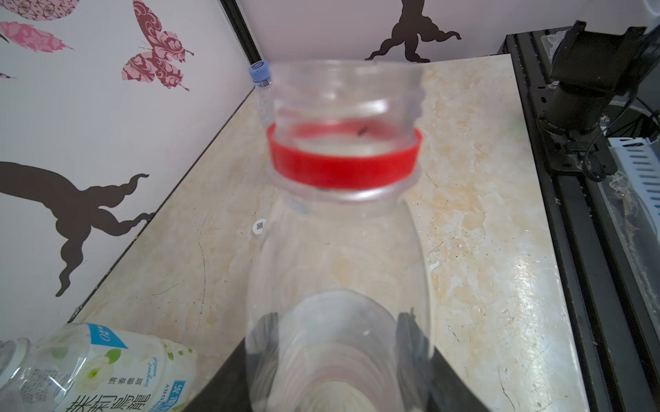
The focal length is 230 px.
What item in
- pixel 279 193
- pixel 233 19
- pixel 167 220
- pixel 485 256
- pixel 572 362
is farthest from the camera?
pixel 233 19

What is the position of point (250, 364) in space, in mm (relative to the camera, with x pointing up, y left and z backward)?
(-46, 24, -68)

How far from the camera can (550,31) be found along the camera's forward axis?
20.72 inches

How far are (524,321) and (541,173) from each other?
0.207 metres

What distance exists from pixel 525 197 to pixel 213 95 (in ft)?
2.488

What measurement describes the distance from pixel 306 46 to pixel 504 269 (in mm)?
742

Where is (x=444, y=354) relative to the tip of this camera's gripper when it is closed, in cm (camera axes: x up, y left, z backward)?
(-10.7, -12.0, -15.1)

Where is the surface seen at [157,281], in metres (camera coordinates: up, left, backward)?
(-0.139, 0.306, -0.403)

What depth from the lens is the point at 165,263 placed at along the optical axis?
421 millimetres

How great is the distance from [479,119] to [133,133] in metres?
0.712

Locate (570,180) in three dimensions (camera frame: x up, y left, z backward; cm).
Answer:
(2.2, -33.0, -31.9)

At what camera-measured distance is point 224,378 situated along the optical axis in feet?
0.205

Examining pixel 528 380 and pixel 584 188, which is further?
pixel 584 188

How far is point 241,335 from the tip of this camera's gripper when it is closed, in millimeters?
280

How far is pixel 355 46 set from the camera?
0.680 m

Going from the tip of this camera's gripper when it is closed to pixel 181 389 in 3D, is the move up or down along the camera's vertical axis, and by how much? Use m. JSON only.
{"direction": "down", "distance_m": 0.127}

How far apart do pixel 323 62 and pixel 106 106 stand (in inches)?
21.75

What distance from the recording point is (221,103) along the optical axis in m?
0.693

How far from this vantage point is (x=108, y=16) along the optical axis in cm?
45.3

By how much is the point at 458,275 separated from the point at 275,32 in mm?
791

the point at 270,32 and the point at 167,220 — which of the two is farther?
the point at 270,32

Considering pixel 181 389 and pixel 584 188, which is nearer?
pixel 181 389

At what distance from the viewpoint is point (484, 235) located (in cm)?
30.6

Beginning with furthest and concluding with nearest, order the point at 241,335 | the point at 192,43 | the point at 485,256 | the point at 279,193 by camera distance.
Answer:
the point at 192,43 > the point at 279,193 > the point at 241,335 > the point at 485,256

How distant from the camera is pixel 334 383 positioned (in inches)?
2.65

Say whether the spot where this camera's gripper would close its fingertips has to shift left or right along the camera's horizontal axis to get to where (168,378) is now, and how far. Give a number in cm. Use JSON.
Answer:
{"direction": "left", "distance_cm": 15.3}

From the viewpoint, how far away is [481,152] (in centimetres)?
38.3
